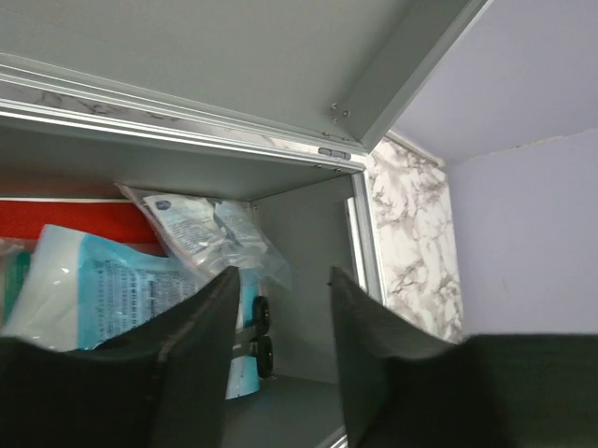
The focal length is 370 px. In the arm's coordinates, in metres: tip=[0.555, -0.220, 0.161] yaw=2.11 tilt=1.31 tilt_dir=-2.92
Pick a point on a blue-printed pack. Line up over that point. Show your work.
Blue-printed pack: at (102, 289)
Spot straight below the gripper: (173, 290)
Gap right in the image ≈ -0.039 m
Gap up in the image ≈ -0.003 m
Image right, in the arm's axes = (cos(yaw), sin(yaw)) = (cos(2.11), sin(2.11)) = (-0.513, 0.858)
Image up, in the arm's axes = (-sin(yaw), cos(yaw)) = (-0.858, -0.513)
Move = gap right · image right + gap up · image up = -0.039 · (-0.513, 0.858) + (-0.003) · (-0.858, -0.513) = (0.023, -0.032) m
Target = tip + move = (0.555, -0.220) + (0.023, -0.032) = (0.578, -0.252) m
Length of the move = √(0.023² + (-0.032)²) = 0.039 m
Already lined up (within 0.02 m)? 0.039 ≥ 0.02, so no
